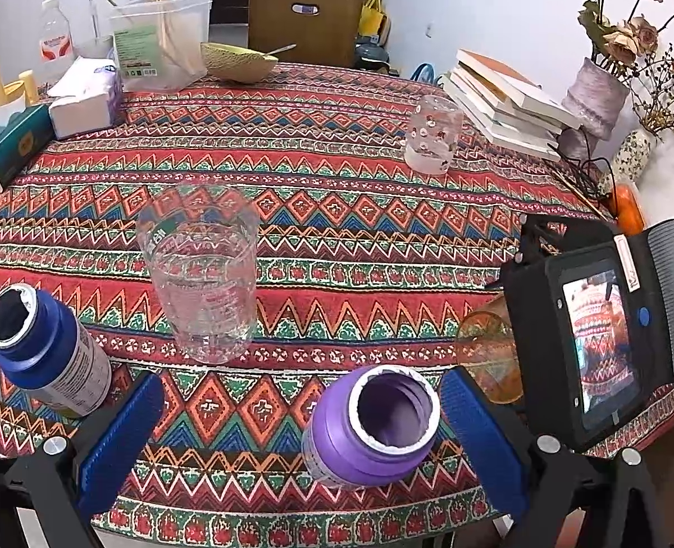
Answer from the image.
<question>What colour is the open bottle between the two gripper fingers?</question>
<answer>The open bottle between the gripper fingers is purple.</answer>
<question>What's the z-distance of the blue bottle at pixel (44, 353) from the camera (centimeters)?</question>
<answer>12.9</answer>
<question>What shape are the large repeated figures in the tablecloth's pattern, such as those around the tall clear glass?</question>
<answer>Diamonds</answer>
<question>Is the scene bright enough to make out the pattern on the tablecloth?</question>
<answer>Yes, the scene is well lit and the tablecloth's pattern is easy to see.</answer>
